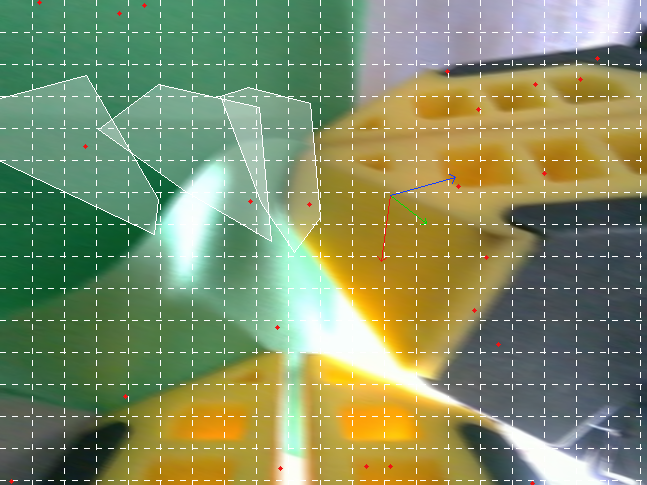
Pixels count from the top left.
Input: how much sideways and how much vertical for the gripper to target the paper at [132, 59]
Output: 20 millimeters left and 63 millimeters up
